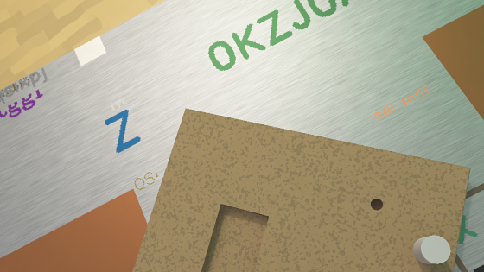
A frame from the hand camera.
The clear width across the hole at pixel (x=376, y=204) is 6 mm.
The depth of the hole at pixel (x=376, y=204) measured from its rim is 7 mm.
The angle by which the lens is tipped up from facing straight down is 21 deg.
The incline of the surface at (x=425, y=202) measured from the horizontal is 0 deg.
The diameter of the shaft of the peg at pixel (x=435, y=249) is 11 mm.
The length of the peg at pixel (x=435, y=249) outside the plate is 14 mm.
